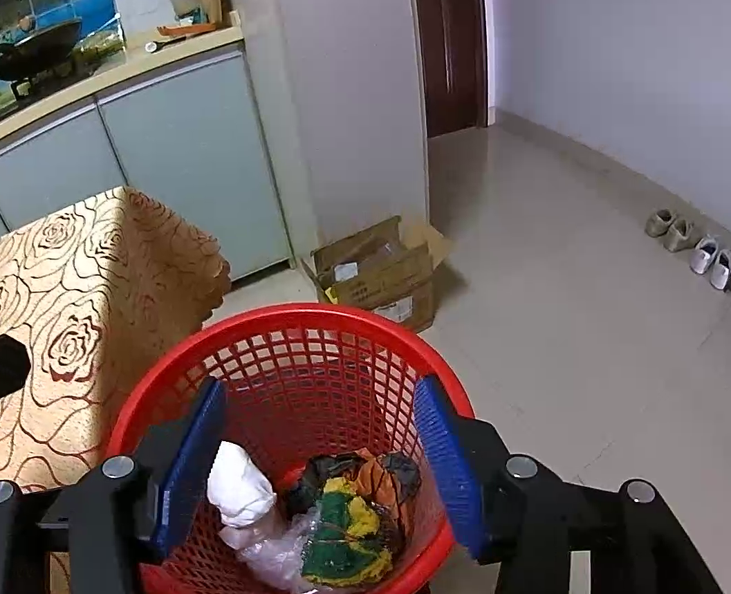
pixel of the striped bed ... not visible
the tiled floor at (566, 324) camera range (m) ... 1.1
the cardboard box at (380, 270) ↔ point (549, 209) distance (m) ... 0.9
